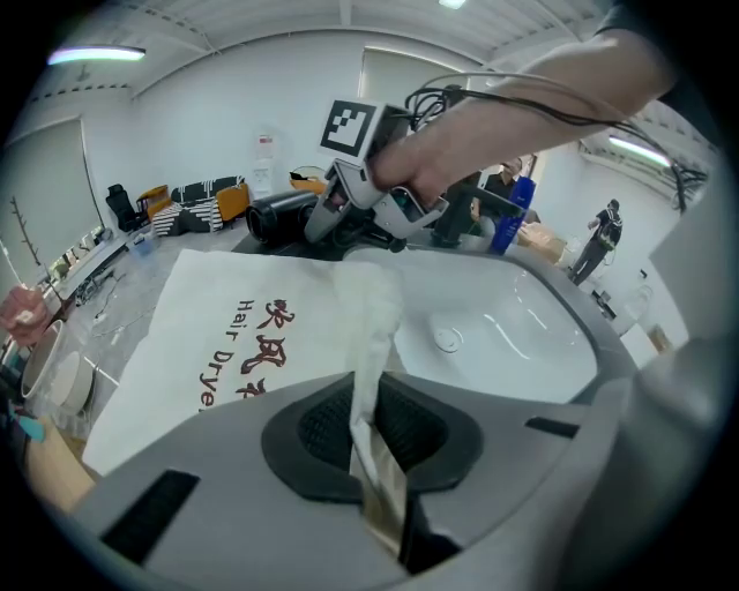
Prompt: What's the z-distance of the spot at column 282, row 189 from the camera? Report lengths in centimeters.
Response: 229.6 centimeters

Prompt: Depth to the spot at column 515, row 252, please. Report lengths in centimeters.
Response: 40.3 centimeters

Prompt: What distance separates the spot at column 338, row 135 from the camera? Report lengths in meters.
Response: 0.135 meters

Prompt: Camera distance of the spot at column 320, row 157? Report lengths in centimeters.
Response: 208.3 centimeters

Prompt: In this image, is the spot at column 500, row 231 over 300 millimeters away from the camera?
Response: yes

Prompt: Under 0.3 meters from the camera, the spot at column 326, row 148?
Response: yes

